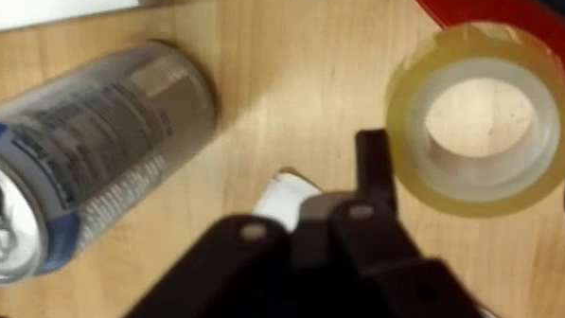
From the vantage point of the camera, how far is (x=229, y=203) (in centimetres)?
37.3

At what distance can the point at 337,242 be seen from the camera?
118 mm

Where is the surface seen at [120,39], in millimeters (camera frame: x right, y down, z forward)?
(-81, -61, 360)

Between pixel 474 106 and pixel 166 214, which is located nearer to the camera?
pixel 474 106

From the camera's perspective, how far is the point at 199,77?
1.126 feet

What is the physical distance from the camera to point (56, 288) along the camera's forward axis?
0.452 metres

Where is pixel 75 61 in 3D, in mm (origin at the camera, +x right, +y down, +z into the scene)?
(-109, -52, 378)

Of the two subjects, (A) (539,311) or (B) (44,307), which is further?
(B) (44,307)

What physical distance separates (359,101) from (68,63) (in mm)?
162

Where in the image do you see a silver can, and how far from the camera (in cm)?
(102, 132), 28.2 cm

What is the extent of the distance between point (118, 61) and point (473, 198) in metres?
0.200

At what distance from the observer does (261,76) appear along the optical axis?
335 millimetres

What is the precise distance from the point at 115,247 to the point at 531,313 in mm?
233

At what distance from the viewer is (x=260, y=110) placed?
1.128 feet

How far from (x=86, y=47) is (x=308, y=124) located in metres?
0.127

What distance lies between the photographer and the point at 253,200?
0.367m

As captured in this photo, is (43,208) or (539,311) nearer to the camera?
(43,208)

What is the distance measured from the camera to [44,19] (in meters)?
0.328
